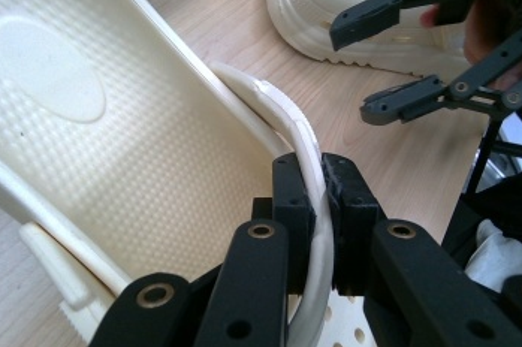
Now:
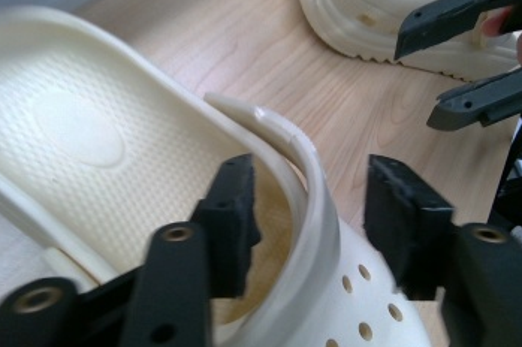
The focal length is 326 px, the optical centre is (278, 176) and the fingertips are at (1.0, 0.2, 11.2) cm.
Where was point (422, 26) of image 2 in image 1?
[349, 24]
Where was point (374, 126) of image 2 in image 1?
[341, 125]
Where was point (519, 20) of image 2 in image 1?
[448, 15]
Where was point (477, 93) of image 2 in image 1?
[392, 98]
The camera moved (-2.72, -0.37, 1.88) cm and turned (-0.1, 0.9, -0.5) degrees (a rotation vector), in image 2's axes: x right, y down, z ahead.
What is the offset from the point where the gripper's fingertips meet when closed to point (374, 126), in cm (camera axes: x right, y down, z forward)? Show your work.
In image 1: (341, 125)
Lens distortion: small
Without the rotation = (341, 125) rotated by (0.1, -0.9, 0.5) degrees = (336, 125)
Disparity in x = 336 - 374 = -38 px
Pixels from centre = 336 - 278 = 58 px
Depth = (focal length * move right - pixels from centre * move ahead) / disparity = (326 * (-2.72) - 58 * 1.88) / (-38) = (-886.72 - 109.04) / (-38) = -995.76 / (-38) = 26.2 cm
Right of the camera = (x - centre x) * depth / focal length = (374 - 278) * 26.2 / 326 = 7.7 cm
Down from the camera = (y - centre y) * depth / focal length = (126 - 176) * 26.2 / 326 = -4.0 cm
Offset = (right, down, depth) - fingertips = (7.7, -4.0, 26.2) - (1.0, 0.2, 11.2) = (6.7, -4.2, 15.0) cm
Between the fingers? no
